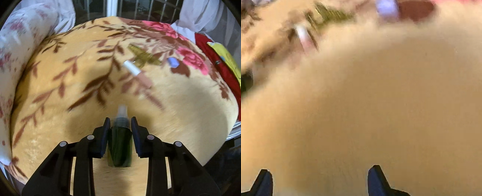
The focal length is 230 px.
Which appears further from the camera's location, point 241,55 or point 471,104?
point 241,55

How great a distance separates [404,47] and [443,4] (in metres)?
0.135

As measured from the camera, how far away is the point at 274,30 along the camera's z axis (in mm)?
432

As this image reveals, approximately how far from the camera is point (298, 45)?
36.8 cm

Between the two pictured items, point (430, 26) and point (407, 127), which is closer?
point (407, 127)

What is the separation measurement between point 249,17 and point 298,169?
605 millimetres

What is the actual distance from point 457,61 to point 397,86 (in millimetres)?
64

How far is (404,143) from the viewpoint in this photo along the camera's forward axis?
0.150 m

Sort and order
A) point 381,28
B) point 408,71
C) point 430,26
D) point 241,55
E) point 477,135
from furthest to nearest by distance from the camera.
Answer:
point 241,55 > point 381,28 > point 430,26 > point 408,71 > point 477,135

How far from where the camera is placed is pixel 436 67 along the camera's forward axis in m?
0.195

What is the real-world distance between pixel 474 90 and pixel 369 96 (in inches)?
3.34

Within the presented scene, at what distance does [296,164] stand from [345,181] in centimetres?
4.4

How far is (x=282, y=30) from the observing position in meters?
0.420

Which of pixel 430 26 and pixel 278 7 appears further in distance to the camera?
pixel 278 7

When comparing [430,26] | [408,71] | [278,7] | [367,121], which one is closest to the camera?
[367,121]

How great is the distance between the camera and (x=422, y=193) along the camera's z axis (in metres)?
0.135

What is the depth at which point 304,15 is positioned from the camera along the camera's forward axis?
0.434 meters

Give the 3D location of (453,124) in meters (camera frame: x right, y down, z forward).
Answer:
(0.064, 0.017, 0.146)

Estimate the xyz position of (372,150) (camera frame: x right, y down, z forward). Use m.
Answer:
(0.008, 0.036, 0.154)

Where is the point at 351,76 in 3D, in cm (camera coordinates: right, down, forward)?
(-0.9, -2.1, 21.7)

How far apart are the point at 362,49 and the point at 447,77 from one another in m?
0.133

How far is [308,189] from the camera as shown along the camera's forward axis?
165 millimetres

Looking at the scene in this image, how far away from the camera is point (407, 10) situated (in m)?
0.337
